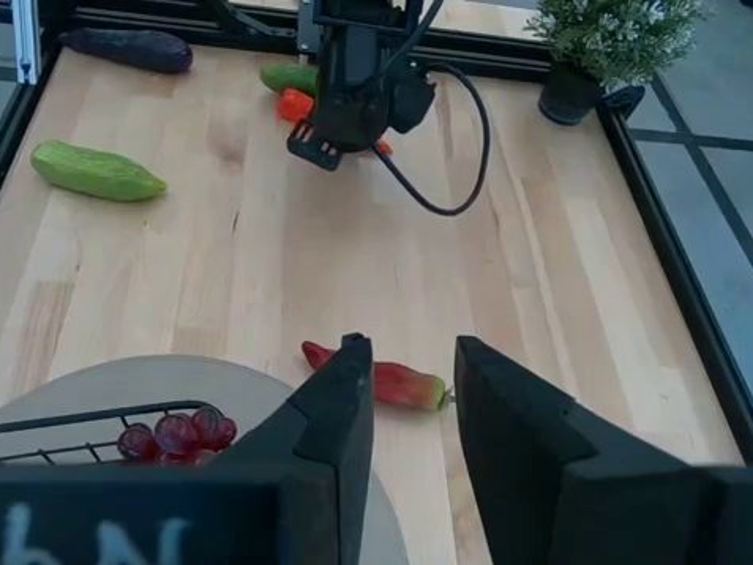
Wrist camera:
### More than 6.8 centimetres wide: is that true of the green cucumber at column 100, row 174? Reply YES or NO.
NO

